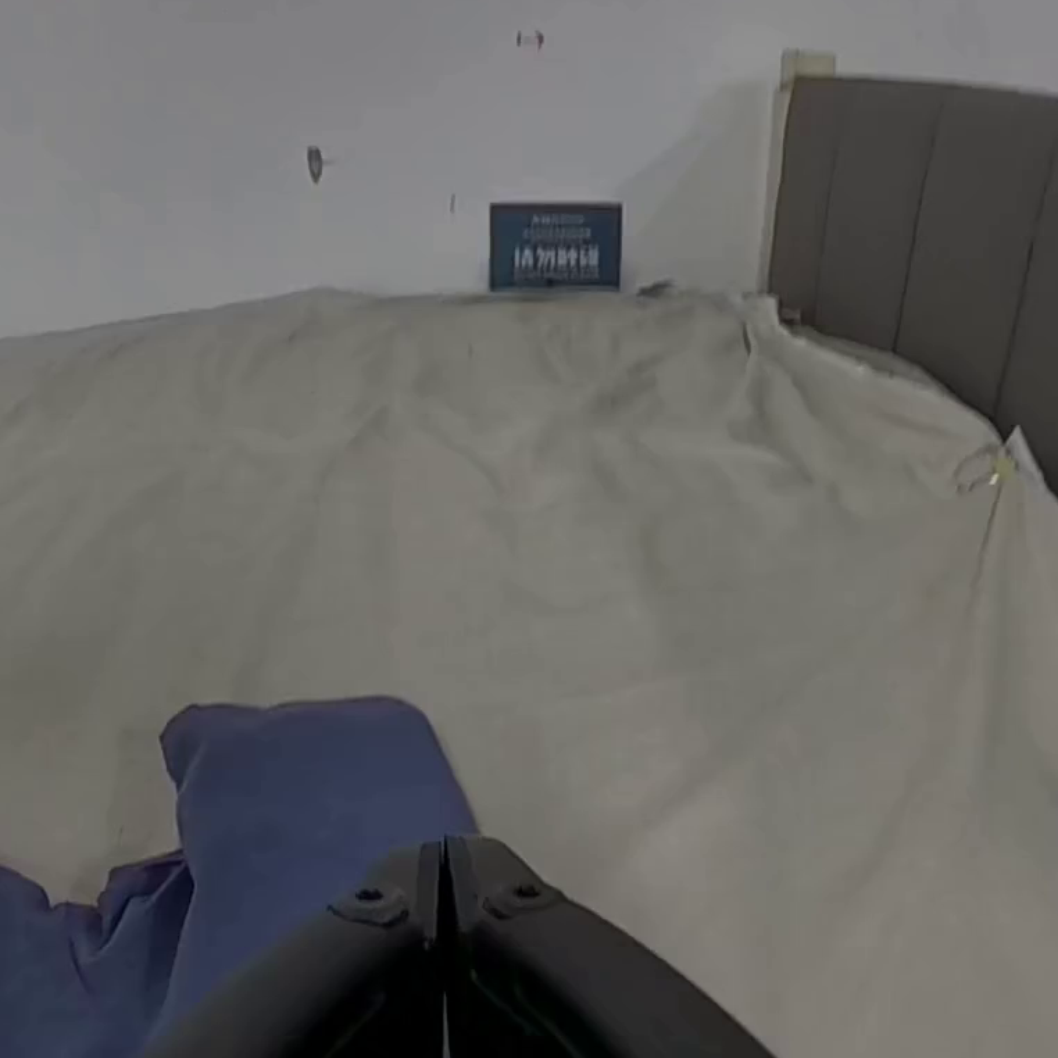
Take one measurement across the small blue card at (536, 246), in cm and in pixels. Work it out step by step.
Physical span ~ 17.6 cm
Edge pixels: (490, 246), (621, 246)
Span in pixels = 621 - 490 = 131 px
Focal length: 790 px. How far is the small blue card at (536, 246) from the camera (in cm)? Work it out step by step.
Depth = focal length * physical span / span in pixels = 790 * 17.6 / 131 = 106.1 cm
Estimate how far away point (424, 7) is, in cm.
84.2
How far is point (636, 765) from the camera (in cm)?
31.1
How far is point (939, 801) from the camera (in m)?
0.277
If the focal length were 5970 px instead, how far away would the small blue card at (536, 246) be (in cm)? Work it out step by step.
Depth = focal length * physical span / span in pixels = 5970 * 17.6 / 131 = 802.1 cm
